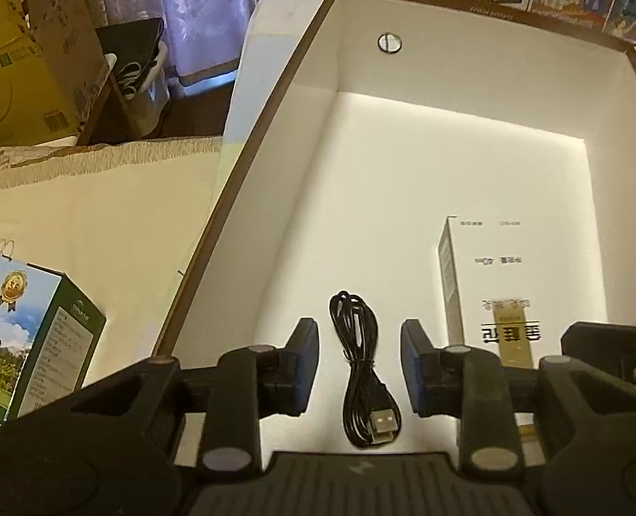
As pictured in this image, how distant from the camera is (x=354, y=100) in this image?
1.295 ft

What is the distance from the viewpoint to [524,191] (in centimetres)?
33.9

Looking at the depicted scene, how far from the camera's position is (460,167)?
0.353 meters

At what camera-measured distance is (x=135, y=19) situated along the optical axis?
1.365 m

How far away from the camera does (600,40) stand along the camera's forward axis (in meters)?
0.277

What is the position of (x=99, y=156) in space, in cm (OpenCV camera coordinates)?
(-41.1, -18.0, 76.7)

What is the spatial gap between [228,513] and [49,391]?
552 millimetres

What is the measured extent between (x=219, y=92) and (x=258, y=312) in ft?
4.898

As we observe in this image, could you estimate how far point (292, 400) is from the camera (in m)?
0.104

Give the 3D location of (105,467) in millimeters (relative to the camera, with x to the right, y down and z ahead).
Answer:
(-32, 32, 58)

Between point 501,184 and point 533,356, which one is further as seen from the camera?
point 501,184

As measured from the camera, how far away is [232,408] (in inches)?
3.12

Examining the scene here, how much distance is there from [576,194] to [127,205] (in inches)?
25.48

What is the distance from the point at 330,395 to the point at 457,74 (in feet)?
0.904

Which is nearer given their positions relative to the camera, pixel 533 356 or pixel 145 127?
pixel 533 356

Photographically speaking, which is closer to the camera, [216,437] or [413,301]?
[216,437]

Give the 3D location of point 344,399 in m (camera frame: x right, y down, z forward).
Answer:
(0.014, 0.081, 0.252)

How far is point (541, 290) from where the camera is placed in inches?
10.01

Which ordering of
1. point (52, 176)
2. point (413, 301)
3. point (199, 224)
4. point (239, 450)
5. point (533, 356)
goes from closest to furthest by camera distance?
point (239, 450) → point (533, 356) → point (413, 301) → point (199, 224) → point (52, 176)

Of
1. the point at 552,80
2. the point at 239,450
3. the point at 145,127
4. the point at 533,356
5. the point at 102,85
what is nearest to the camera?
the point at 239,450

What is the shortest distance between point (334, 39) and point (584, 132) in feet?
0.795

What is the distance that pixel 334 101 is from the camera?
0.391 m

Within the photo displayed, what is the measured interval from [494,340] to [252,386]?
0.190m
